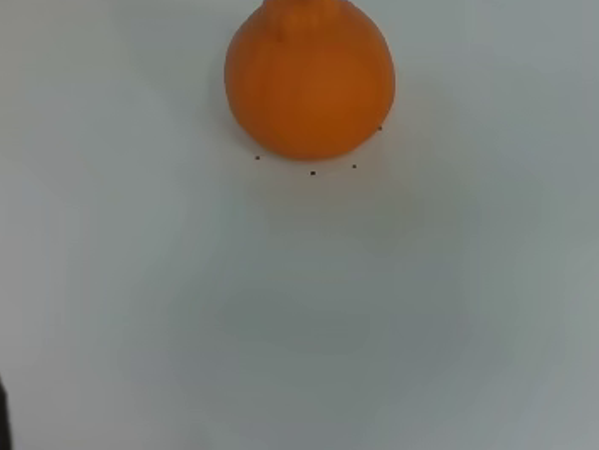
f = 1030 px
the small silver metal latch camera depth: No small silver metal latch in this image
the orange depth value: 0.42 metres
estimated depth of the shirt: Shirt not visible
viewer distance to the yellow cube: Can't see any yellow cube
